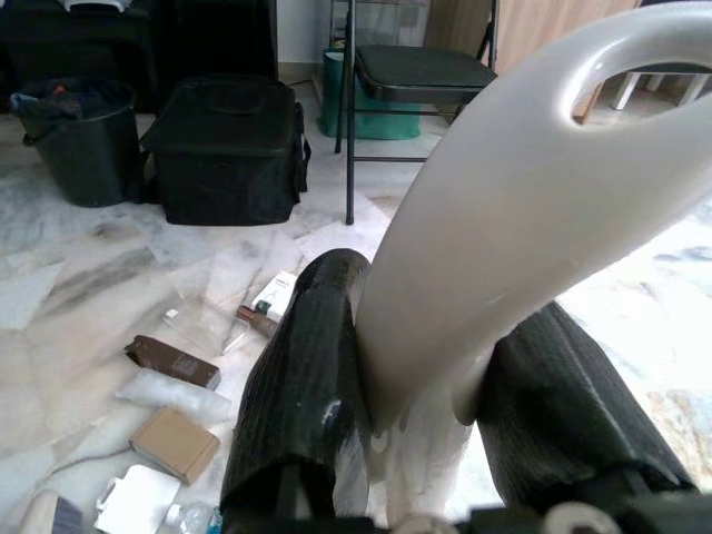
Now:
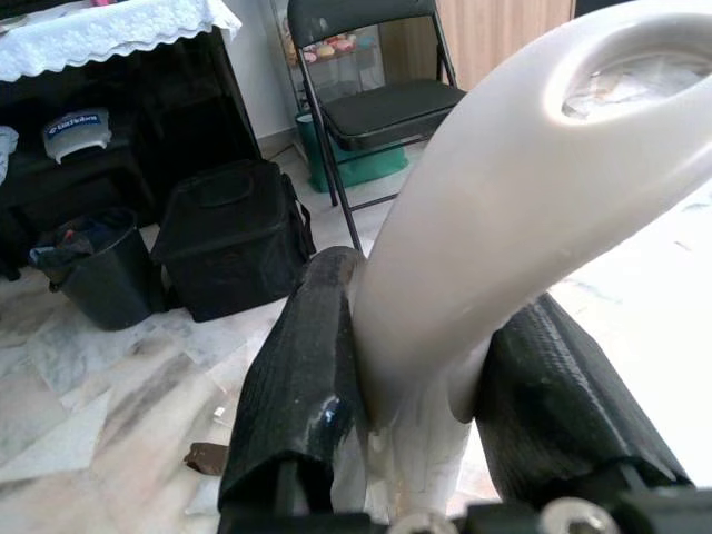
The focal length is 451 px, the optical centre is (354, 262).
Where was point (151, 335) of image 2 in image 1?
[119, 222]
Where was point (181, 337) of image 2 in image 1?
[150, 233]
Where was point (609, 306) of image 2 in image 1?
hidden
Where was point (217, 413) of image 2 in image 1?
[169, 314]
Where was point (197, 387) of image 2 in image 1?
[154, 285]
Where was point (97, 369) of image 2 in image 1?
[53, 239]
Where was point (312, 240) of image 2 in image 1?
[305, 178]
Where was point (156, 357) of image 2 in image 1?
[118, 244]
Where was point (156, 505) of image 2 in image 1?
[85, 384]
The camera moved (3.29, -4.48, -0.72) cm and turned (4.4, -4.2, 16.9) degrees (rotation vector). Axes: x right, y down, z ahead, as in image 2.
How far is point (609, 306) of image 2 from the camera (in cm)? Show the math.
Same point in image 1: hidden, so can't triangulate
Estimated depth ~ 106.6 cm
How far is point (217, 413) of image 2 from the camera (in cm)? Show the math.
Same point in image 1: (169, 314)
Lens distortion: small
Corrected for the turn = (169, 314) rotated by (-4.4, 4.2, -16.9) degrees = (231, 394)
Parallax in y = 394 - 413 = -19 px
Pixels from centre = 394 - 262 = 132 px
Depth = (focal length * move down - pixels from centre * move ahead) / parallax = (451 * (-4.48) - 132 * (-0.72)) / (-19) = (-2020.48 - (-95.04)) / (-19) = -1925.44 / (-19) = 101.3 cm
